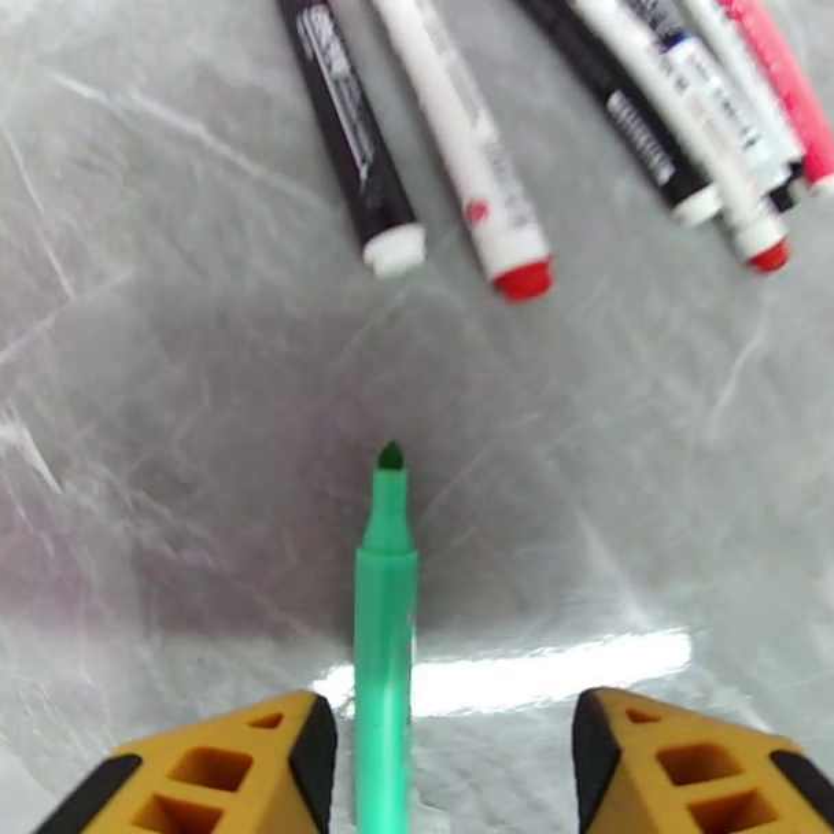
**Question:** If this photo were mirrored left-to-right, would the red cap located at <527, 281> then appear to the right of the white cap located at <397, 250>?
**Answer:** no

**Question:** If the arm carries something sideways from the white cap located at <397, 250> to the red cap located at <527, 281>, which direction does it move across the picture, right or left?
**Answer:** right

